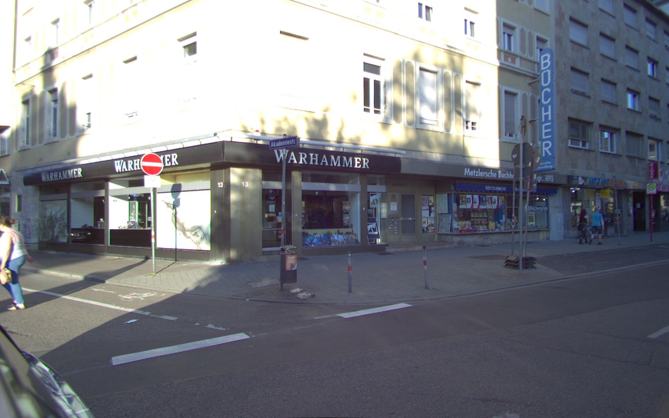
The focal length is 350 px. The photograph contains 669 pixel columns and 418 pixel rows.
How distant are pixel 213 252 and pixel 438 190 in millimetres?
10101

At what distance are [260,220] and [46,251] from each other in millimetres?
12927

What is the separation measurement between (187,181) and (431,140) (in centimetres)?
990

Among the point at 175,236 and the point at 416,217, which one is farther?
the point at 416,217

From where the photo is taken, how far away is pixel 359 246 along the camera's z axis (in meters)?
13.0

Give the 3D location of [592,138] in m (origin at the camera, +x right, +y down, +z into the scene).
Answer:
(16.23, -4.14, 21.42)

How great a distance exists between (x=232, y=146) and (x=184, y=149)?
5.92 feet

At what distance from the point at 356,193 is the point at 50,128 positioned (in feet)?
51.6

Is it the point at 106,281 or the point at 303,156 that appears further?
the point at 303,156

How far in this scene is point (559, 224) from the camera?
18637 mm

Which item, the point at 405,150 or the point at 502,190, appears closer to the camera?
the point at 405,150

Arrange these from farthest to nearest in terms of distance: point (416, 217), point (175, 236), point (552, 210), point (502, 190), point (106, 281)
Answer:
point (552, 210) > point (502, 190) > point (416, 217) > point (175, 236) > point (106, 281)

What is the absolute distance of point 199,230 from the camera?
37.2 feet

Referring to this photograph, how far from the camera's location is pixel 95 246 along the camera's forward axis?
1461 centimetres

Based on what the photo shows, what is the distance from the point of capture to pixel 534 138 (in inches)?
722

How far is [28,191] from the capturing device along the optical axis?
17985 millimetres

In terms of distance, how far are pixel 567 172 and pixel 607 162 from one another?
15.0 ft

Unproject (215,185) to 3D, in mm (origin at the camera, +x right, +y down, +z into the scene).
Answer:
(-3576, -682, 10894)

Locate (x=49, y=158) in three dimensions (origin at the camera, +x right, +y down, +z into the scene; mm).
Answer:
(-13544, -2314, 16842)

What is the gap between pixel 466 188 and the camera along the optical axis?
15.4 meters

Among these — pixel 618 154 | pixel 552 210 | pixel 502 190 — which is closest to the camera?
pixel 502 190

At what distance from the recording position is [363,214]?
1296cm

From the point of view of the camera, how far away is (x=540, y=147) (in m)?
18.5
